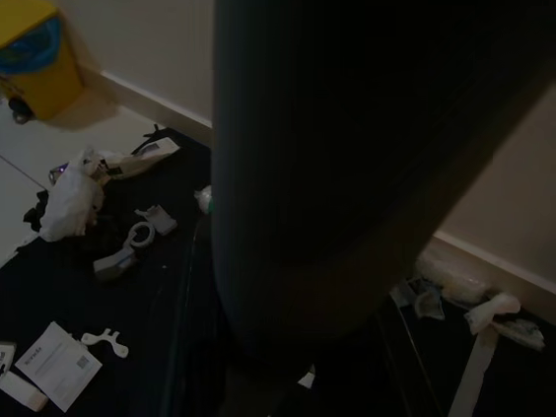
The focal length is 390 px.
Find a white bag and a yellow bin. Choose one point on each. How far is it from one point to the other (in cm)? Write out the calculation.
White bag: at (77, 197), depth ~ 63.9 cm
Yellow bin: at (14, 33), depth ~ 77.6 cm
Gap across the image ~ 37.2 cm
Depth gap = 77.6 - 63.9 = 13.7 cm
Straight-line distance = sqrt(gap across the image**2 + depth gap**2) = sqrt(37.2**2 + 13.7**2) = 39.6 cm
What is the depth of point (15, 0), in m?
0.841
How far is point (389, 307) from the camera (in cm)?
7.3
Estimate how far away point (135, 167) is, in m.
0.755
